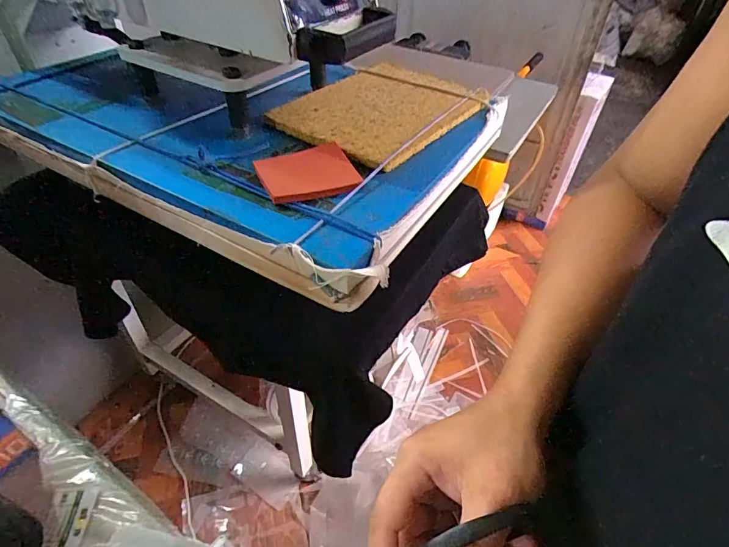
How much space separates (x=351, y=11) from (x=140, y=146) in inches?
10.38

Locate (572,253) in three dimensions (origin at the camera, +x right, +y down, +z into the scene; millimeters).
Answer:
(157, -15, 322)

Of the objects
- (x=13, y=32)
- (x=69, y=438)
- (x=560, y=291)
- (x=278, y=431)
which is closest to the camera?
(x=560, y=291)

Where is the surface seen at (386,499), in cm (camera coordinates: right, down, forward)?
(1.3, 12.7, 24.0)

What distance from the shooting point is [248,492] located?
1167mm

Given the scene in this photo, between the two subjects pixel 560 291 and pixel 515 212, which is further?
pixel 515 212

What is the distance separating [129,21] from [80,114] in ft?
0.412

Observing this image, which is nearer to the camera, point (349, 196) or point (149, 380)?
point (349, 196)

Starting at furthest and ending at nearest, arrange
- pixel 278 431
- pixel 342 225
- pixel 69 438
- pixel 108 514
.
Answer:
pixel 278 431
pixel 69 438
pixel 108 514
pixel 342 225

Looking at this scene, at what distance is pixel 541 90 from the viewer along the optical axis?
107.4 cm

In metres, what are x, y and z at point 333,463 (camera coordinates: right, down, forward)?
(-0.035, 0.209, 0.470)

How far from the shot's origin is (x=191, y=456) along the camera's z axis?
3.934 ft

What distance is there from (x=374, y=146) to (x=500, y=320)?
1378mm

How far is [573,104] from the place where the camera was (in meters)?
1.718

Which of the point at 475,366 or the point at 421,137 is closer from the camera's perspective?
the point at 421,137

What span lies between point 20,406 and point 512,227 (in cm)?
204.0

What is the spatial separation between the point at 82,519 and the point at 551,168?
2023mm

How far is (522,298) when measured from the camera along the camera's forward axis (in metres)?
1.819

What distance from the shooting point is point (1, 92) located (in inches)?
21.24

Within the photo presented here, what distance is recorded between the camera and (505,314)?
1.712 meters

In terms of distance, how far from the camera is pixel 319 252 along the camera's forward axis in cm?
34.4

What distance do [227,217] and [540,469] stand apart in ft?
0.995

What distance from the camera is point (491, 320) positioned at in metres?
1.686
